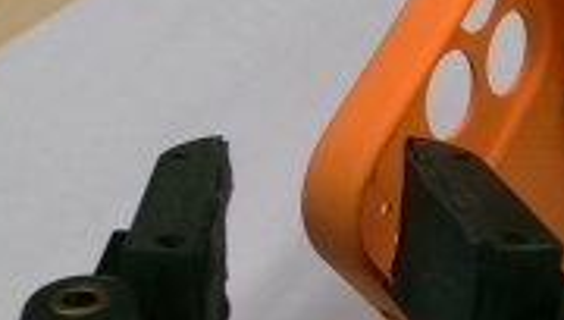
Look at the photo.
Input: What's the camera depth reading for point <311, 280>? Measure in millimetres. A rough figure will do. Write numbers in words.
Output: two hundred seventy-nine millimetres
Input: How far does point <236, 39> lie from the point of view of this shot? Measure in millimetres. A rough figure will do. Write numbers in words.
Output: three hundred eighty-six millimetres
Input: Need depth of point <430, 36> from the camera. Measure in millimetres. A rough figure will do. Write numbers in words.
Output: one hundred twelve millimetres
